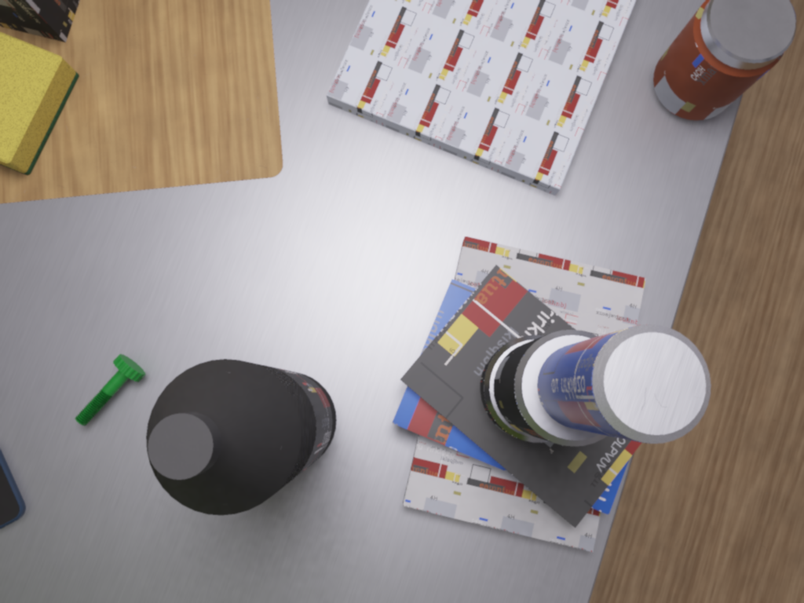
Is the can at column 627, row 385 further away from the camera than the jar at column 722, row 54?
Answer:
no
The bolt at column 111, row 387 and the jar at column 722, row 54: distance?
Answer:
roughly 582 mm
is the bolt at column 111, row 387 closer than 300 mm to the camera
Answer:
no
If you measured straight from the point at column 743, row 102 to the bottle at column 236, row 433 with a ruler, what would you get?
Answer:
roughly 1305 mm
